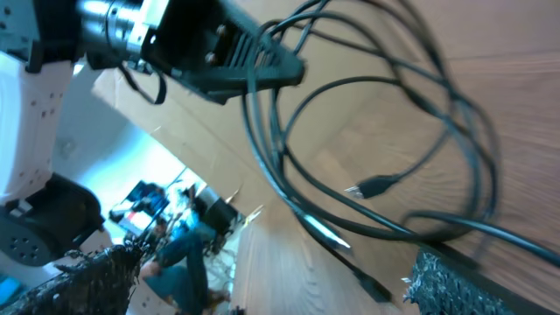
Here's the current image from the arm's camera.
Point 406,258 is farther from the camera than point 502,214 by 6.2cm.
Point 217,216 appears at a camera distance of 370.2cm.
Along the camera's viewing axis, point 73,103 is 333.0cm out.
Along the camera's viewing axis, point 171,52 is 19.7cm out.
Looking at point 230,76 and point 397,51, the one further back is point 397,51.
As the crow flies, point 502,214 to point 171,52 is 38.8cm.
